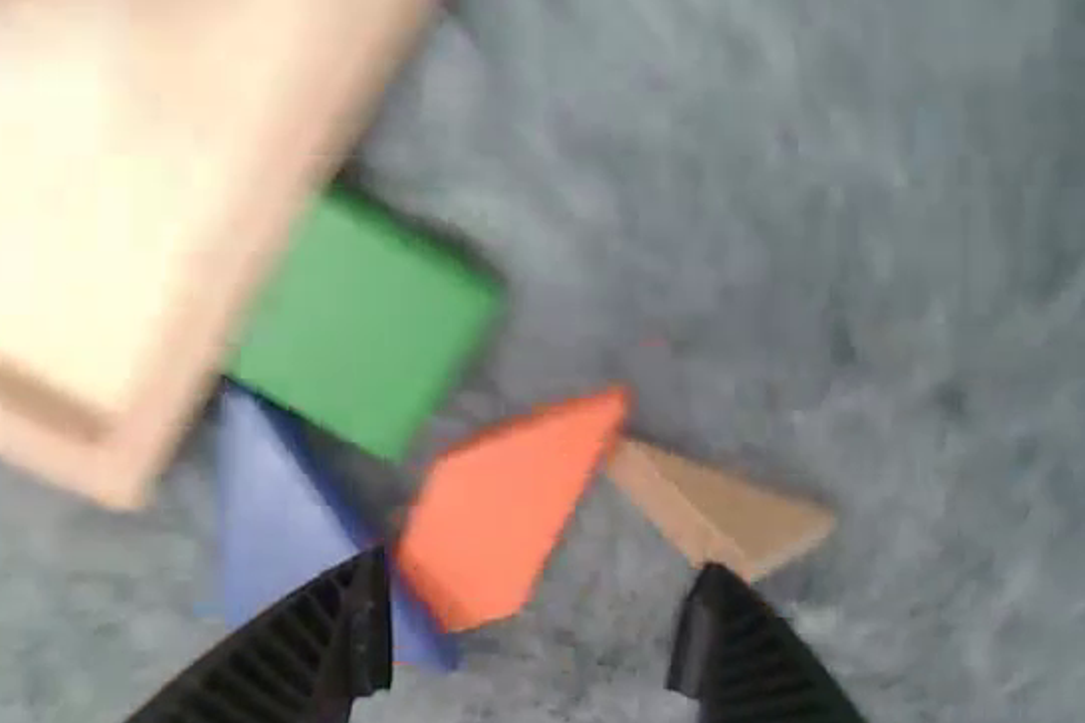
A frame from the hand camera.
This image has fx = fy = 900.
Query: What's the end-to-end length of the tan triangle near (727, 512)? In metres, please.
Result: 0.036 m.
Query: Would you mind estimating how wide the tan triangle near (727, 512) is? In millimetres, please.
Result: 19 mm.
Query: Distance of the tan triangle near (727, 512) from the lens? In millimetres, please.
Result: 160 mm.
